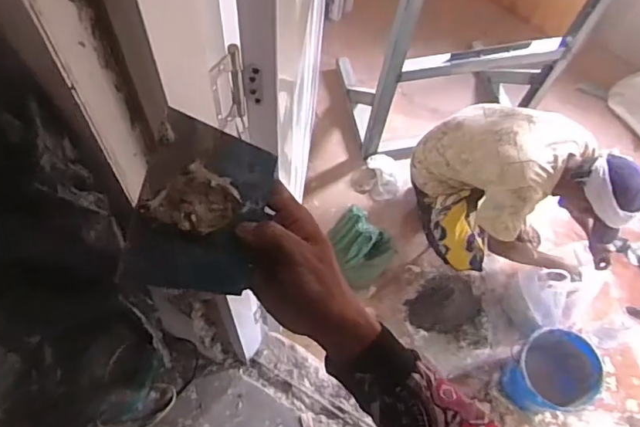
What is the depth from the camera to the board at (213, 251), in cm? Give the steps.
Edges: (182, 112), (141, 288)
True size across the line of sight ≈ 14.5 cm
Apparent size = sqrt((182 - 141)^2 + (288 - 112)^2) = 181 px
Focal length ≈ 520 px
Distance = focal length * true size / apparent size = 520 * 14.5 / 181 = 41.7 cm
